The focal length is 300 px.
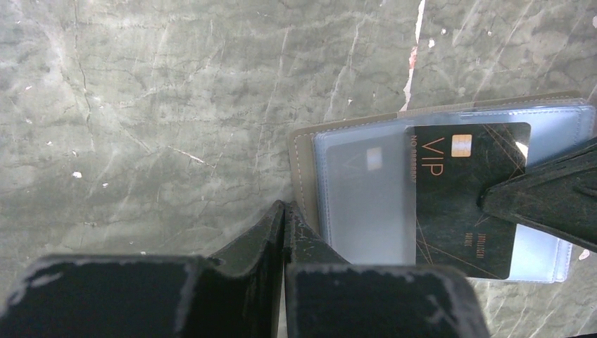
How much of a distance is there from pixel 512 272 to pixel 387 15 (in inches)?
5.75

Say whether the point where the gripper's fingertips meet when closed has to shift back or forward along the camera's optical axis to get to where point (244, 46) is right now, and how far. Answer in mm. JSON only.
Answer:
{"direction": "back", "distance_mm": 18}

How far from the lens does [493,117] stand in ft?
0.476

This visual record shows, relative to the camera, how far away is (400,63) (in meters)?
0.151

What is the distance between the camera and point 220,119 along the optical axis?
0.136 meters

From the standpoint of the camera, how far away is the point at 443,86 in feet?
0.526

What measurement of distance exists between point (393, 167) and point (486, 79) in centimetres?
7.4

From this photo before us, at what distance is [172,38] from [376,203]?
0.400ft

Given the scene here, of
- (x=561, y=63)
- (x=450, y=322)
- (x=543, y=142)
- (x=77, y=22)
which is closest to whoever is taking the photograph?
(x=450, y=322)

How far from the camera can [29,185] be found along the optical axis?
0.123 metres

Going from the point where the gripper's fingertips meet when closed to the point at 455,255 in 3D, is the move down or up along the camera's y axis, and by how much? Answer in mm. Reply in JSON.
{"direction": "down", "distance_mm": 28}

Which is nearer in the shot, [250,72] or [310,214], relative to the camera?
[250,72]

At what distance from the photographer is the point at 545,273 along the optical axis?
0.157 metres

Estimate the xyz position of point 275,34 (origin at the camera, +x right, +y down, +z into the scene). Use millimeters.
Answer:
(-10, -60, 133)

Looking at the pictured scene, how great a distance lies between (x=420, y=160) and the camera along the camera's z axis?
0.154m

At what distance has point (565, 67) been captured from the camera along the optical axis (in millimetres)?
178

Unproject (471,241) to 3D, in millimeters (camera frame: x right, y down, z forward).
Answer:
(91, 37, 159)

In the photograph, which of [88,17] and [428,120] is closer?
[88,17]

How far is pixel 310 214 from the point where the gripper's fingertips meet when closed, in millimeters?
16

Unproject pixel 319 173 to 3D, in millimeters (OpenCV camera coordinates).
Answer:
(11, 1, 152)

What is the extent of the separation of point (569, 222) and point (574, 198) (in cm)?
1.1

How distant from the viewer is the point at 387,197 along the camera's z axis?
159 mm

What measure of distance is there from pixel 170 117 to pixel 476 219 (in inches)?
6.17

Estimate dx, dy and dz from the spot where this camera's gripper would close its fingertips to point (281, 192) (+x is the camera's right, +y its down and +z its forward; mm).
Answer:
(-2, -7, 2)

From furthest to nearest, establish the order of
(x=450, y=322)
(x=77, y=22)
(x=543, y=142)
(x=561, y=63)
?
1. (x=561, y=63)
2. (x=543, y=142)
3. (x=77, y=22)
4. (x=450, y=322)

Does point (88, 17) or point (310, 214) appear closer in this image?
point (88, 17)
